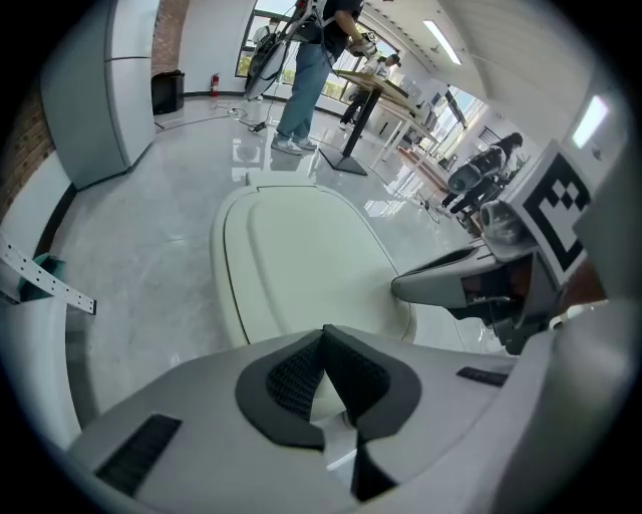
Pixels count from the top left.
The spot at pixel (x=279, y=150) sits 40.1 inches from the camera.
The segment joining the spot at pixel (x=378, y=202) and the spot at pixel (x=279, y=150) has a length of 34.6 inches.
From where the picture was taken, the spot at pixel (x=378, y=202) is about 43.5 inches away.
The depth at the spot at pixel (x=428, y=253) is 39.9 inches.
